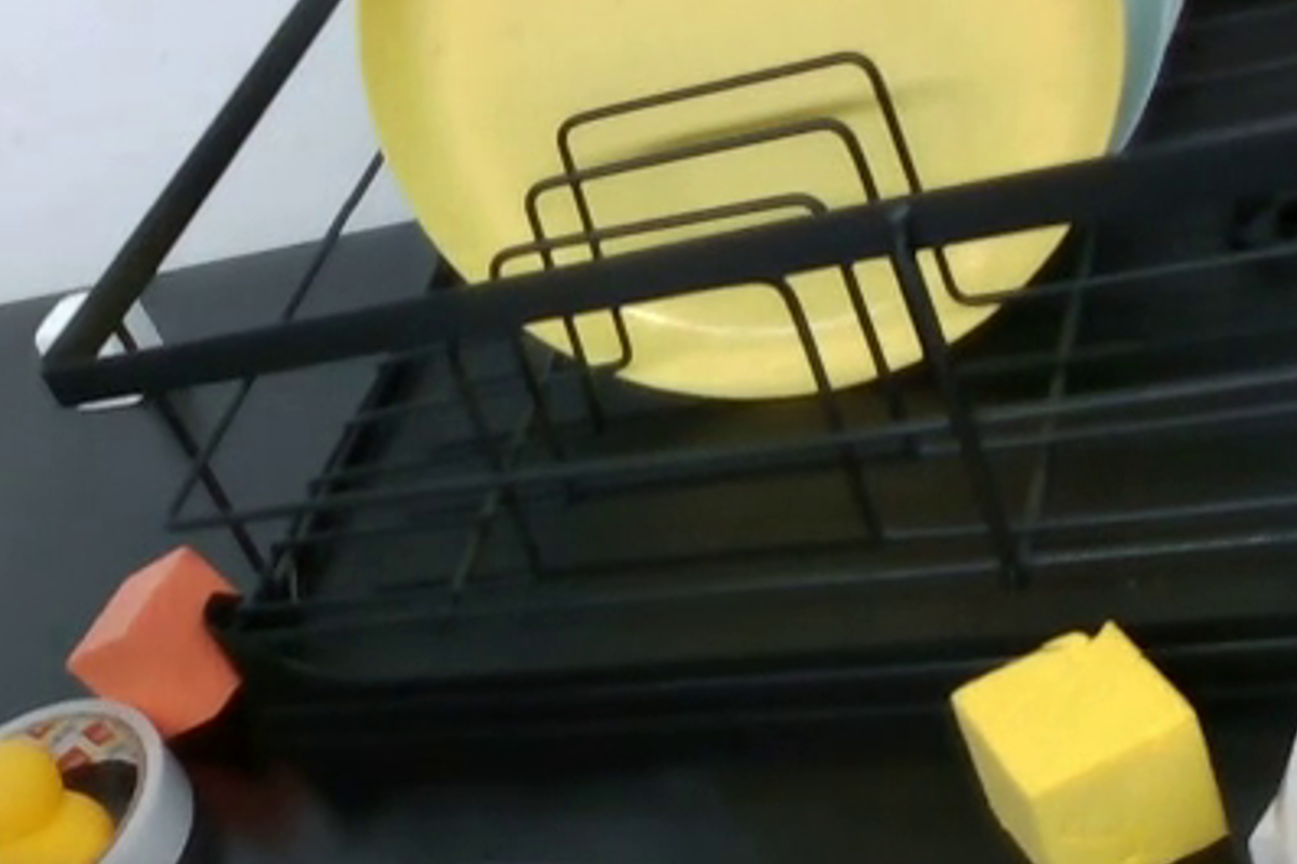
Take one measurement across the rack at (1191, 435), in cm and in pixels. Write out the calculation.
Actual size: about 17.3 cm
Edges: (749, 72), (761, 724)
Apparent size = sqrt((761 - 749)^2 + (724 - 72)^2) = 652 px
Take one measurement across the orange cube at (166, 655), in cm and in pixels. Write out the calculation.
Actual size: about 4.5 cm
Edges: (130, 705), (222, 578)
Apparent size = sqrt((222 - 130)^2 + (705 - 578)^2) = 157 px
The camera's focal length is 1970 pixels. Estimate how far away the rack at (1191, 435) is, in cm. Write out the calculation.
Distance = focal length * actual size / apparent size = 1970 * 17.3 / 652 = 52.3 cm
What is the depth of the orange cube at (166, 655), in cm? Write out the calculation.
Distance = focal length * actual size / apparent size = 1970 * 4.5 / 157 = 56.5 cm
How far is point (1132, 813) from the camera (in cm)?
40.5
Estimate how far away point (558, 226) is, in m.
0.554
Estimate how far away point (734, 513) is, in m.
0.523
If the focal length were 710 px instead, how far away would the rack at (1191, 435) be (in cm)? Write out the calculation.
Distance = focal length * actual size / apparent size = 710 * 17.3 / 652 = 18.8 cm
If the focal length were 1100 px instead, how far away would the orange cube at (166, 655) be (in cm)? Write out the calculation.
Distance = focal length * actual size / apparent size = 1100 * 4.5 / 157 = 31.5 cm
